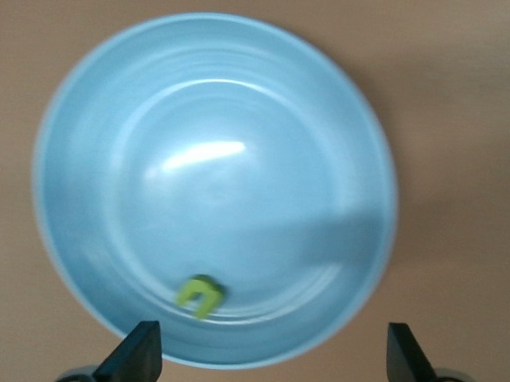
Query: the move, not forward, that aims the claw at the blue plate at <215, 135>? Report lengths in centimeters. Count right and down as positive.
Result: -3.7, -9.3
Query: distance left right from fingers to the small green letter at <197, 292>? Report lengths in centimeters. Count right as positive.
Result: -5.2
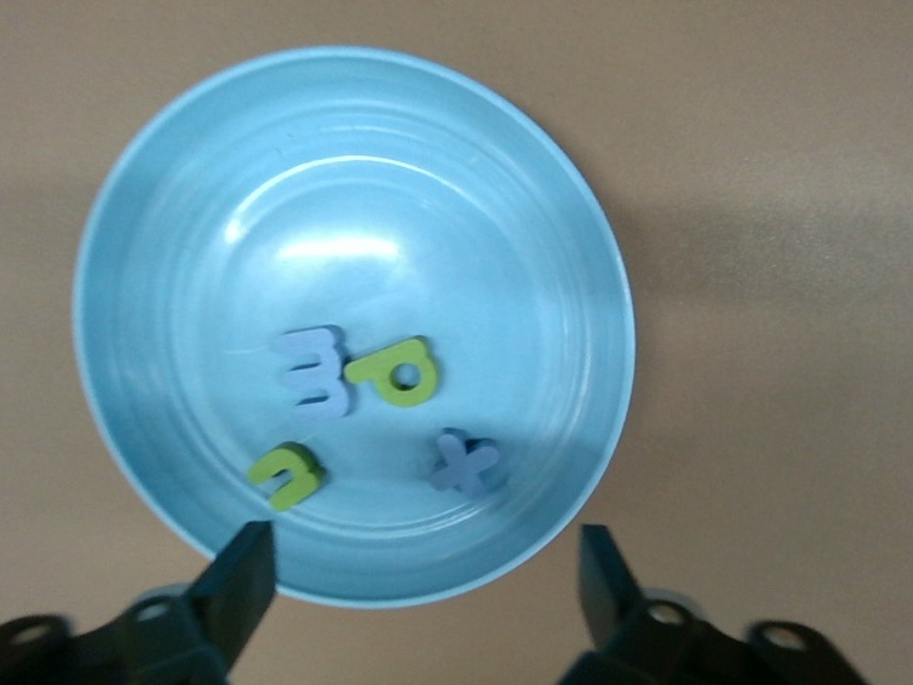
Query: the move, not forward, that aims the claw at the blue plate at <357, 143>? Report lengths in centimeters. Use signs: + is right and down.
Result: -2.6, -13.1
